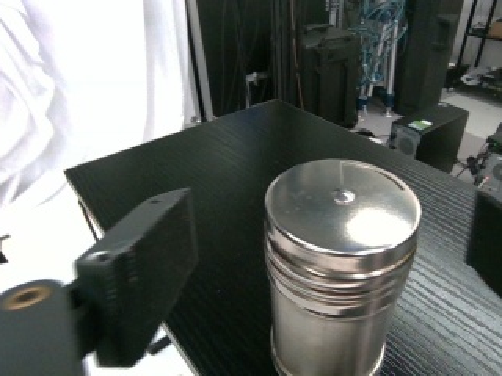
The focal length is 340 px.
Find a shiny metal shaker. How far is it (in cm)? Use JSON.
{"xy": [339, 259], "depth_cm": 7.5}
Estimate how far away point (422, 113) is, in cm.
162.2
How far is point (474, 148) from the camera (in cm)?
207.6
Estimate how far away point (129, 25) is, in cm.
148.5
